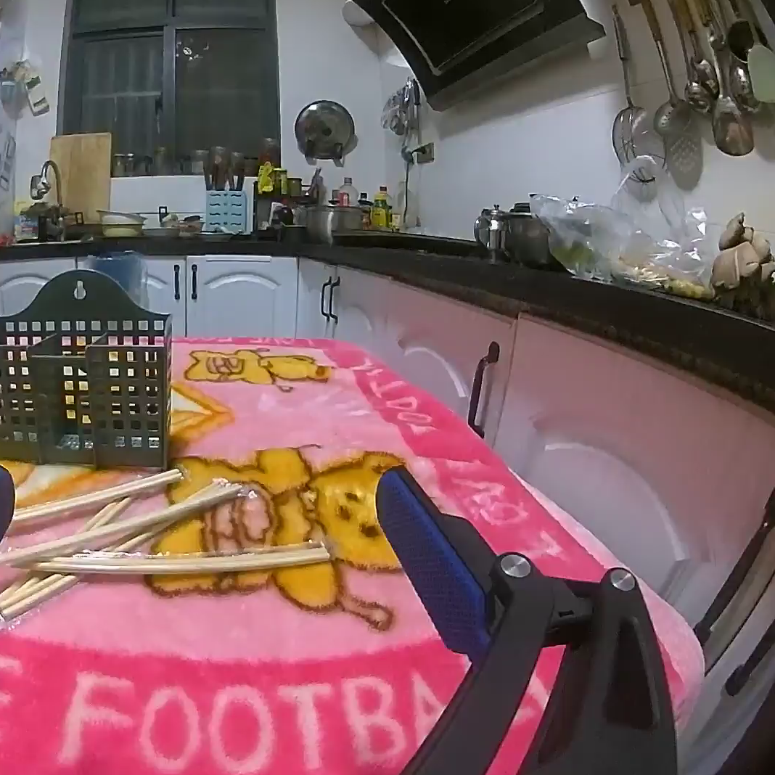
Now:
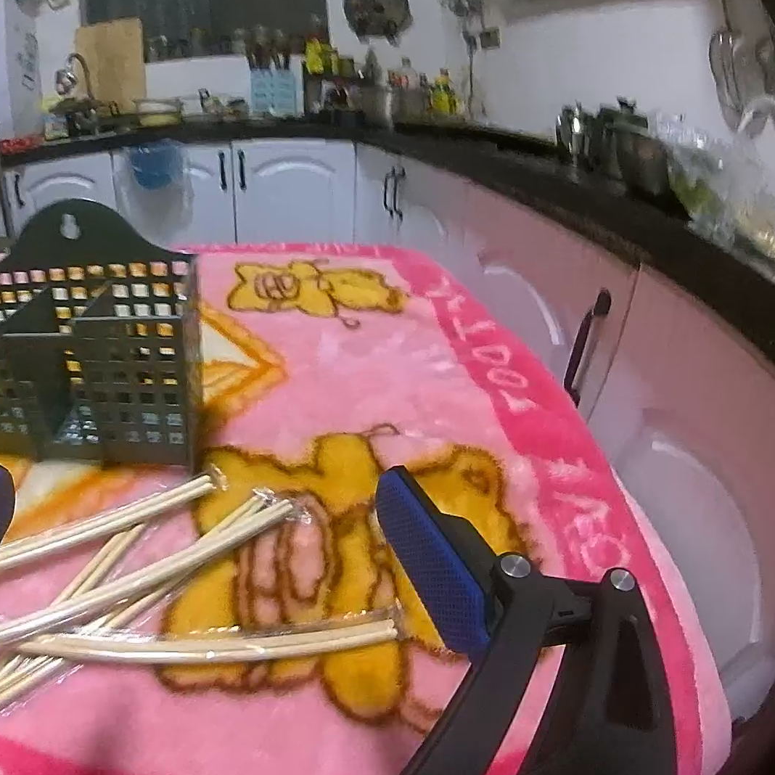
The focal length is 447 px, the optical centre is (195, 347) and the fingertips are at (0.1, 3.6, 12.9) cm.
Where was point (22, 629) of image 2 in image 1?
[41, 550]
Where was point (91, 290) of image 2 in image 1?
[90, 339]
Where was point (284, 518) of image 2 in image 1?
[236, 493]
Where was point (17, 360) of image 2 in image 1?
[38, 377]
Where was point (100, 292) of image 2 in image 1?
[98, 340]
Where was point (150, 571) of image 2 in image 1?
[138, 519]
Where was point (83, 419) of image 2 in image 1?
[82, 429]
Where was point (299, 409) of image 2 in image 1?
[244, 437]
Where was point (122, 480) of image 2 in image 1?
[110, 476]
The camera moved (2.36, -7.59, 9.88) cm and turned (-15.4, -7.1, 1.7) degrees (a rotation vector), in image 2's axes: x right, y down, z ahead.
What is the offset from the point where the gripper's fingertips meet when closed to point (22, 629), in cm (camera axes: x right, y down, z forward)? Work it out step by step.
In image 1: (41, 550)
Lens distortion: too large to triangulate
Depth ≈ 16.4 cm
Right of the camera ≈ -8.0 cm
Down from the camera ≈ 13.0 cm
From the fingertips = (right, down, depth) - fingertips = (-8.0, 13.0, 16.4) - (0.1, 3.6, 12.9) = (-8.1, 9.4, 3.5) cm
Between the fingers? no
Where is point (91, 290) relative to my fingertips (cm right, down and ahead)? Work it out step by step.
In image 1: (90, 339)
Lens distortion: small
Without the rotation = (90, 339) rotated by (15.4, 7.1, -1.7) degrees = (142, 219)
Disparity in y = 219 - 290 = -71 px
Pixels from centre = 219 - 347 = -128 px
Depth = (focal length × move down - pixels from centre × move ahead) / disparity = (447 × (-7.59) - (-128) × 9.88) / (-71) = (-3392.73 - (-1264.64)) / (-71) = -2128.09 / (-71) = 30.0 cm
Right of the camera ≈ -7.2 cm
Down from the camera ≈ -3.9 cm
From the fingertips = (right, down, depth) - fingertips = (-7.2, -3.9, 30.0) - (0.1, 3.6, 12.9) = (-7.3, -7.5, 17.1) cm
Between the fingers? no
